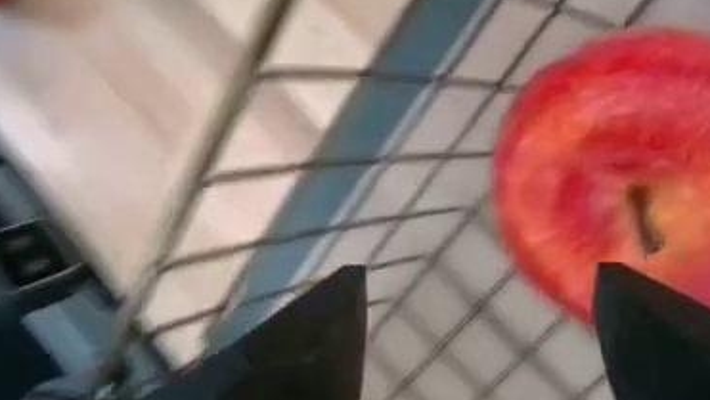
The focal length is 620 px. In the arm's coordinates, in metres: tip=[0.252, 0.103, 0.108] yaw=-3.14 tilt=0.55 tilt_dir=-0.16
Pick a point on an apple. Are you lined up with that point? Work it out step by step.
Apple: pixel (657, 155)
Going straight down, the gripper lands at: (557, 221)
Gap right in the image: about 0.019 m
Gap up in the image: about 0.017 m
Image right, in the arm's axes = (cos(yaw), sin(yaw)) = (cos(-3.14), sin(-3.14)) = (-1.000, -0.002)
Image up, in the arm's axes = (-sin(yaw), cos(yaw)) = (0.002, -1.000)
Move = gap right * image right + gap up * image up = 0.019 * (-1.000, -0.002) + 0.017 * (0.002, -1.000) = (-0.019, -0.017) m
Goal = tip + move = (0.252, 0.103) + (-0.019, -0.017) = (0.233, 0.086) m
Length of the move = sqrt((-0.019)^2 + (-0.017)^2) = 0.025 m
Lined up (within 0.02 m)? 0.025 >= 0.02, so no
